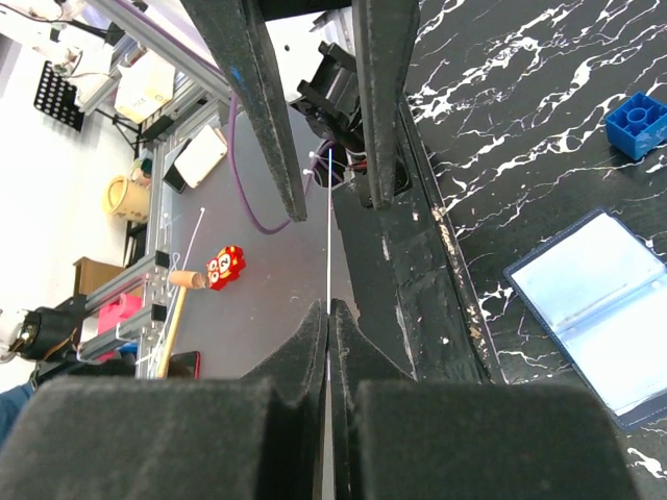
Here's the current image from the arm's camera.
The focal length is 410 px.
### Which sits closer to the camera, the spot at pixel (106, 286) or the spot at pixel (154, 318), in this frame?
the spot at pixel (154, 318)

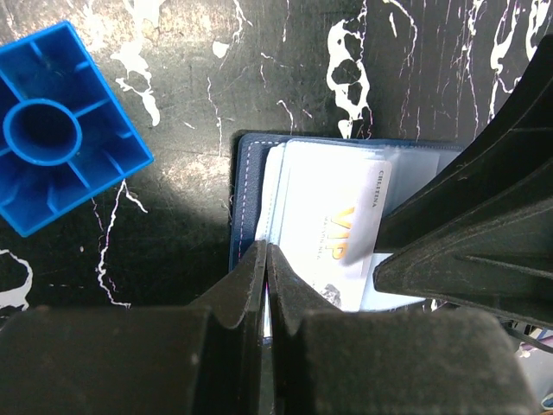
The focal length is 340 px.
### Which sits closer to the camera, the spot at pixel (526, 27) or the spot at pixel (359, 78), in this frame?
the spot at pixel (359, 78)

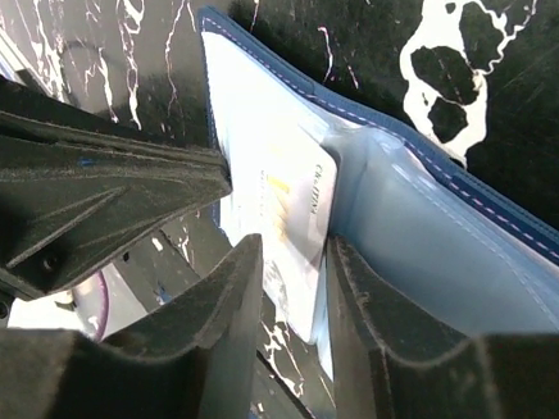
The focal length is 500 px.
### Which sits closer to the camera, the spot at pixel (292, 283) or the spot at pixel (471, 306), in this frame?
the spot at pixel (471, 306)

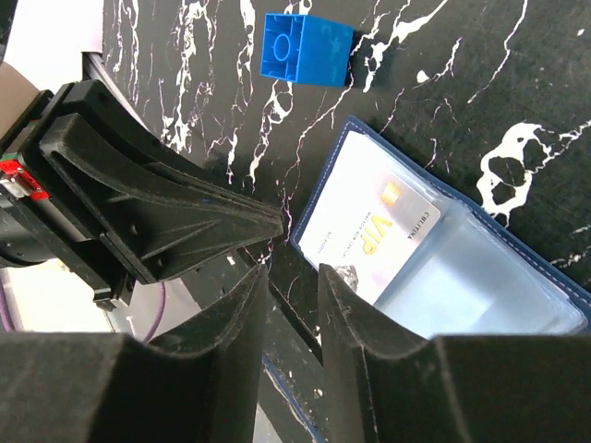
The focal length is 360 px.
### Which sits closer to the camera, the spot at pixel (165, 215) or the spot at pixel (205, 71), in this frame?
the spot at pixel (165, 215)

